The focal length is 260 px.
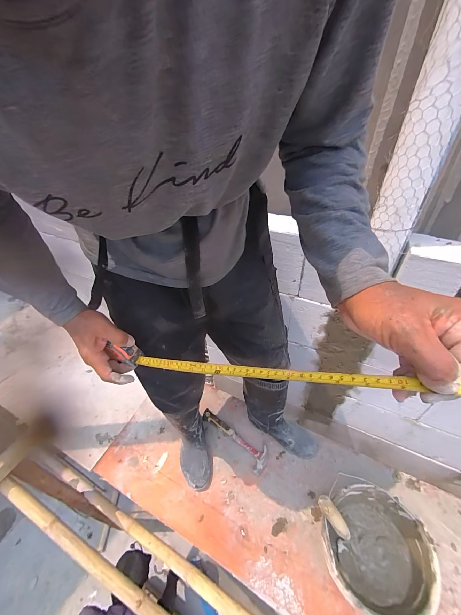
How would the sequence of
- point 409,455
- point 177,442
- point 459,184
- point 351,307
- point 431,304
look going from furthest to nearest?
1. point 409,455
2. point 177,442
3. point 459,184
4. point 351,307
5. point 431,304

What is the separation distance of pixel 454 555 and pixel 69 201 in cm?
119.2

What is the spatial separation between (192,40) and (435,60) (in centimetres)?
48.2

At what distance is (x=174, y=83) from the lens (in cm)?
17.0

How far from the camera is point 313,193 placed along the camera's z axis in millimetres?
278

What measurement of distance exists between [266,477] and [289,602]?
28.1cm

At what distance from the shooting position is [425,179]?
49.1cm

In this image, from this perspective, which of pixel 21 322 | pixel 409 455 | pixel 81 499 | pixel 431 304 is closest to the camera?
pixel 431 304

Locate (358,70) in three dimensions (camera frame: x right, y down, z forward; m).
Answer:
(0.106, -0.196, 0.215)

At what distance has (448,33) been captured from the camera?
0.380 m

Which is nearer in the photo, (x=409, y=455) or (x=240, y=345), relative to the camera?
(x=240, y=345)

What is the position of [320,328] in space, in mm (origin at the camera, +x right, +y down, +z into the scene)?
(288, 68, 825)

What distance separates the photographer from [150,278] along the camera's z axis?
465 millimetres

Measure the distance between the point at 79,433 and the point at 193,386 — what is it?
2.378 ft

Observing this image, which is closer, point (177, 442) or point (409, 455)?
point (177, 442)

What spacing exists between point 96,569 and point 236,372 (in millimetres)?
1284

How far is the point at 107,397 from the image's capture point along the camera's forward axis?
1.123 metres

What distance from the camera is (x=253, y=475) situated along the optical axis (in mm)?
878

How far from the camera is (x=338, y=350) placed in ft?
2.803

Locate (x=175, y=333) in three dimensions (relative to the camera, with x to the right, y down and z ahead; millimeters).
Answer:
(-114, 55, 541)

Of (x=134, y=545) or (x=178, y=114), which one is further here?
(x=134, y=545)

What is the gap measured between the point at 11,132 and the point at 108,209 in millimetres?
76

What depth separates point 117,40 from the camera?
14.1cm
